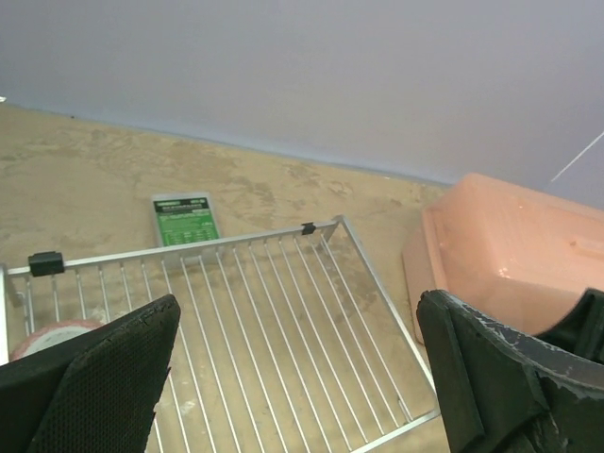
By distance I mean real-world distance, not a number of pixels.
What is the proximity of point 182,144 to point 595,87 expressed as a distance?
0.800 m

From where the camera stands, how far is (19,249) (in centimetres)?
52.5

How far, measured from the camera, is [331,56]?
2.192 ft

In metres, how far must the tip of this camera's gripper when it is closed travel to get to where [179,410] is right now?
0.393

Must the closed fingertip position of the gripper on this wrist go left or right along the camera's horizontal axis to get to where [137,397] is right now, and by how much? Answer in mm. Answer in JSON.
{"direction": "left", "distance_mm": 47}

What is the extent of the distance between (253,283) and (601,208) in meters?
0.768

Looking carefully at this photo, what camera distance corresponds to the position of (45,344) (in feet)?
1.233

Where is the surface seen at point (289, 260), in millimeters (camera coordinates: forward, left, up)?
(643, 19, -54)

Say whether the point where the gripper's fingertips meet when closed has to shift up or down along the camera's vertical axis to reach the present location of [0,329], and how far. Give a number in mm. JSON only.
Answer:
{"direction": "down", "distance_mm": 67}

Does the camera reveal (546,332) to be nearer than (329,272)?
Yes

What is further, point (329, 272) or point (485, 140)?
point (485, 140)

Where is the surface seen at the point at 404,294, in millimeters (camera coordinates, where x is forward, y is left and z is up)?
(670, -173, -115)

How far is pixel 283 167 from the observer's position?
30.28 inches

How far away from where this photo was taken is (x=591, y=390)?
5.6cm

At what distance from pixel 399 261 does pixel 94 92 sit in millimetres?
585

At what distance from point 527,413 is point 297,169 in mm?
723

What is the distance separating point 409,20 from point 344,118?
20.2cm

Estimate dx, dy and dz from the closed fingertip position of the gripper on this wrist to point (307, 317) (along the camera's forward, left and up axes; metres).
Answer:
(0.441, -0.007, -0.106)

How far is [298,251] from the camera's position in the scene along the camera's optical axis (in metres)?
0.658

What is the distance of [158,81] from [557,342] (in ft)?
2.163

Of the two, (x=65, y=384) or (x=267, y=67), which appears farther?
(x=267, y=67)

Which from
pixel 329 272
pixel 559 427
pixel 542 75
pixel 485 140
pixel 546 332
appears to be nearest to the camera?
pixel 559 427

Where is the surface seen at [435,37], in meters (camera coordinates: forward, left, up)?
(0.657, -0.221, 0.312)

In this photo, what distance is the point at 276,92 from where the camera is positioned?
711 mm

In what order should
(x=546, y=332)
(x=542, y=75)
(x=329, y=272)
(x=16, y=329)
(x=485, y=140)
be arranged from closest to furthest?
(x=546, y=332), (x=16, y=329), (x=329, y=272), (x=542, y=75), (x=485, y=140)

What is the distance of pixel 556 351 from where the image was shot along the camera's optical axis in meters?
0.085

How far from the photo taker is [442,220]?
1.987ft
